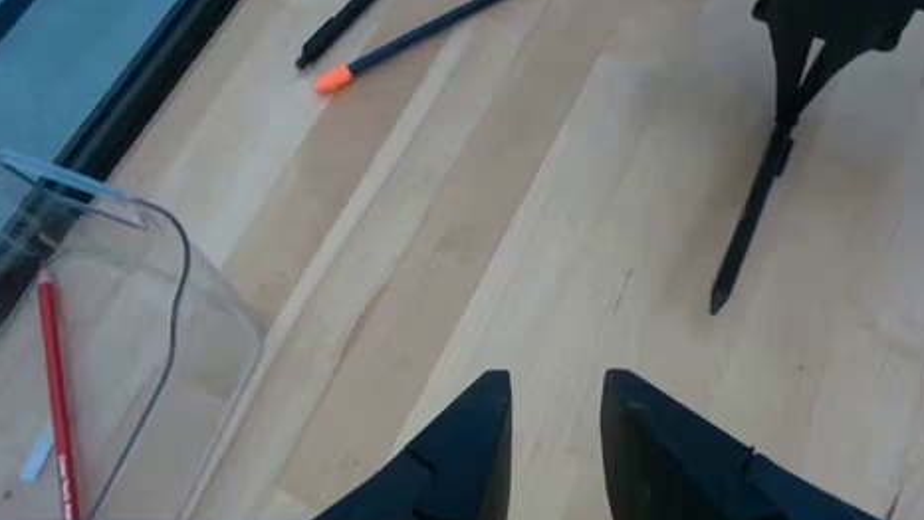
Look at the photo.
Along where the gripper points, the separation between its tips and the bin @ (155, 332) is 23.8 centimeters.
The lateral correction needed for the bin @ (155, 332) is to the left.
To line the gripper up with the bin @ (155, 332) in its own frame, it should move 20.6 centimeters left and 8.7 centimeters down.
